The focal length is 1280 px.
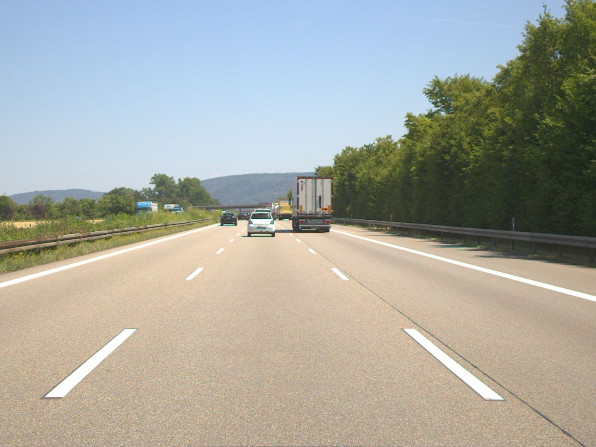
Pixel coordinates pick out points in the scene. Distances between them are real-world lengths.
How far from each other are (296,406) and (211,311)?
945 cm

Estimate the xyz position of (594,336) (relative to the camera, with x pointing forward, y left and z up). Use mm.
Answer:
(15581, -3605, -1360)

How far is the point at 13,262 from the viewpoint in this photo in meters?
32.4

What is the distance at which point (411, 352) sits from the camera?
45.1ft

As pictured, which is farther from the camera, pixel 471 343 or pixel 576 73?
pixel 576 73

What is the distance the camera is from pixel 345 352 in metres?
13.7

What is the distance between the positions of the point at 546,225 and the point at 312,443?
44053mm

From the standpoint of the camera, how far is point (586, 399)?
1043 centimetres

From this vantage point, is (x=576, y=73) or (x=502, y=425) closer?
(x=502, y=425)

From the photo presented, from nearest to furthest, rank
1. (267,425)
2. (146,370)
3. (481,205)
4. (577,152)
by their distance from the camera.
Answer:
1. (267,425)
2. (146,370)
3. (577,152)
4. (481,205)

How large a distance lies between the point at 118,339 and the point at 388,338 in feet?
10.5

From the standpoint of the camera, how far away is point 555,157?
163ft

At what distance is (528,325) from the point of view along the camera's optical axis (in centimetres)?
1704

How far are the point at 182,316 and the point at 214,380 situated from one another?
6.85 m

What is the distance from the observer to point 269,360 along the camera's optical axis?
1292 centimetres

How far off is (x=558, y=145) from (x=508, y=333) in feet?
119

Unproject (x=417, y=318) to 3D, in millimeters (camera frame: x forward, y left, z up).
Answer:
(18053, -1691, -1329)

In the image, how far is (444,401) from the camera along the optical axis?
1025cm

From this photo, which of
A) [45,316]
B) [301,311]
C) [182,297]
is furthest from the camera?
[182,297]

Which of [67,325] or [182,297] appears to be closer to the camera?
[67,325]

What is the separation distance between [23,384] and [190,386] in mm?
1452

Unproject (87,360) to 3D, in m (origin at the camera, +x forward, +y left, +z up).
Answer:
(12.84, 2.12, -1.37)

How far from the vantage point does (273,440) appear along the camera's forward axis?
851 cm
